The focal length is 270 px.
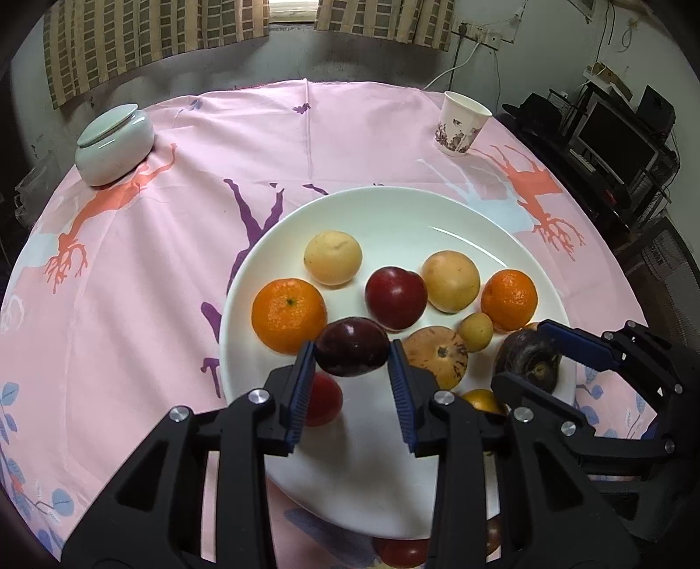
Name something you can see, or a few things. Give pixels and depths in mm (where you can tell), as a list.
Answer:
- orange (289, 315): 142 mm
- paper cup (462, 123): 291 mm
- red plum (396, 298): 158 mm
- pale lidded jar (115, 142)
- white oval plate (394, 210): 223 mm
- dark purple plum (352, 352): 105 mm

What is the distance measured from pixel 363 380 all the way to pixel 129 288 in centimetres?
20.4

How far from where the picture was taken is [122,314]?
0.522 ft

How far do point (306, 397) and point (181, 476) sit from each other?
0.056 meters

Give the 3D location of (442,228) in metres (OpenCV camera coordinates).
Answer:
(0.083, -0.044, 0.228)

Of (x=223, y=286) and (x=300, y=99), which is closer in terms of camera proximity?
(x=223, y=286)

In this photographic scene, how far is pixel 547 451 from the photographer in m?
0.048

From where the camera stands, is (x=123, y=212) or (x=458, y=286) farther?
(x=123, y=212)

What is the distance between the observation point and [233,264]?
199 mm

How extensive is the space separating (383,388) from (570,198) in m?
0.433

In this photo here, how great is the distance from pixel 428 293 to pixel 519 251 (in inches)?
4.16

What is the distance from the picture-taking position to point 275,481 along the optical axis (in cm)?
9.7

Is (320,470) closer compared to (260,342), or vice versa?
(320,470)

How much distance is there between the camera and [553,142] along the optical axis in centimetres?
74.5

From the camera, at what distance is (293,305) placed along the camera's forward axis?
5.64 inches

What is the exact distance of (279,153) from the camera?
292mm

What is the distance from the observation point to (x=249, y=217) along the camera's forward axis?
0.741ft

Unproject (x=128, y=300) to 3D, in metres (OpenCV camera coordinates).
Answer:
(-0.183, 0.019, 0.167)
